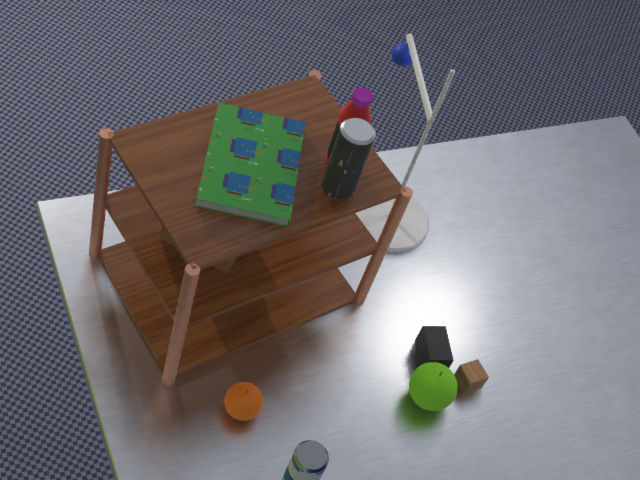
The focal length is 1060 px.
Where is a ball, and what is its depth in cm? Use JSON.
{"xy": [401, 55], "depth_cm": 191.7}
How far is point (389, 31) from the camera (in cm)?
339.2
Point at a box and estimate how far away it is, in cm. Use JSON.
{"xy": [433, 346], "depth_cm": 182.6}
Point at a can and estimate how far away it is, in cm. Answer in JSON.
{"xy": [348, 158], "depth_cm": 155.7}
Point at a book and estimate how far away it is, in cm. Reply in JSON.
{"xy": [251, 165], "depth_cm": 161.6}
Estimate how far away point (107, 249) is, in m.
1.851
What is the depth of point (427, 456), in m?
1.751
